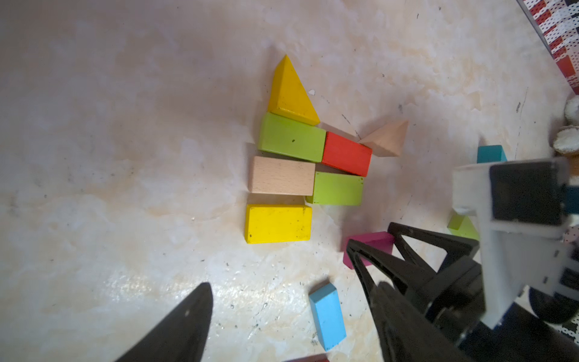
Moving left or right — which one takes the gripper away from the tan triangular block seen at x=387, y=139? left
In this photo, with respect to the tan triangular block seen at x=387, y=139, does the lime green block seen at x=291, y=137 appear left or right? left
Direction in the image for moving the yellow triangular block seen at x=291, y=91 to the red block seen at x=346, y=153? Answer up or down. down
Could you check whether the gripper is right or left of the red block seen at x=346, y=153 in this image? left
